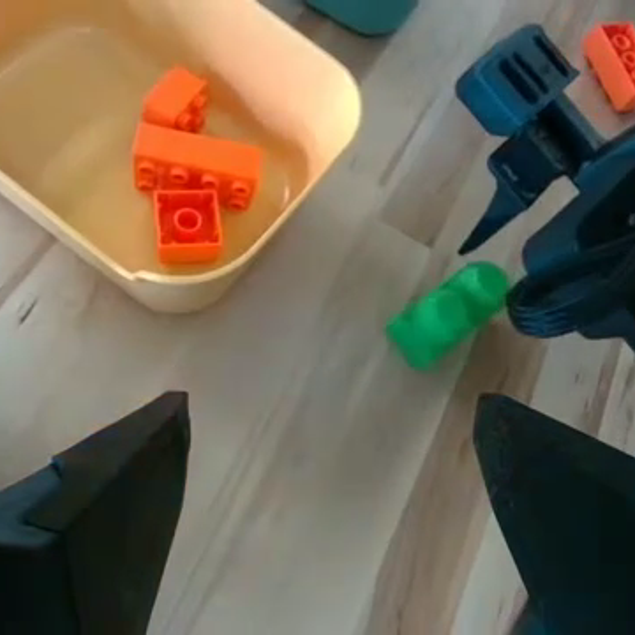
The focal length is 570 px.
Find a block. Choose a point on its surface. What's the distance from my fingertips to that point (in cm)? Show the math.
Where the fingertips would meet: pixel (345, 423), depth: about 11.0 cm
Block: pixel (447, 314), depth: about 29.8 cm
Forward = object depth - fingertip depth = 29.8 - 11.0 = 18.8 cm
Right of the fingertips: about 7.1 cm
Down from the fingertips: about -2.3 cm
Distance = sqrt(forward^2 + right^2 + down^2) = sqrt(18.8^2 + 7.1^2 + (-2.3)^2) = 20.2 cm
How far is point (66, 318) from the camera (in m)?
0.283
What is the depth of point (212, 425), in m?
0.281
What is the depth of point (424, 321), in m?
0.299
